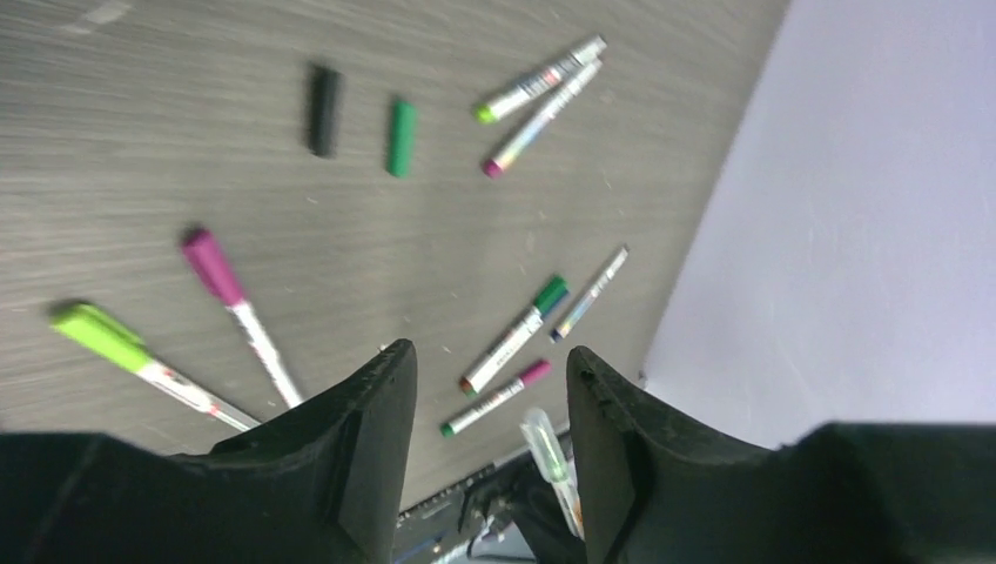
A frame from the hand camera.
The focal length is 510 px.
The approach depth from the fingertips to the magenta-capped pen located at (202,249) is about 0.080 m.
The green cap located at (81,322) lies roughly 0.182 m from the fingertips.
Measured sideways from the fingers, the position of the magenta-capped pen located at (202,249) is 0.134 m to the left.
